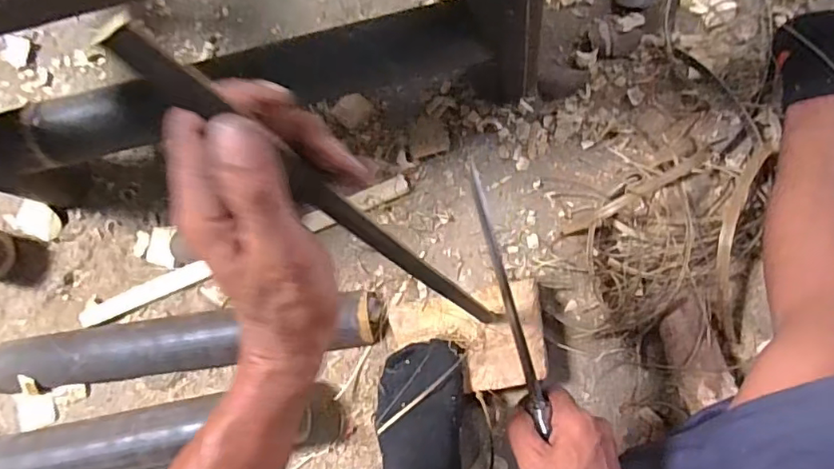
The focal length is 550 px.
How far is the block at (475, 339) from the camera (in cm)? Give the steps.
Endpoints: (387, 340), (544, 340)
Actual size ≈ 18.2 cm
Size in pixels = 544 − 387 = 157 px
Distance = focal length × actual size / size in pixels = 550 × 18.2 / 157 = 63.8 cm
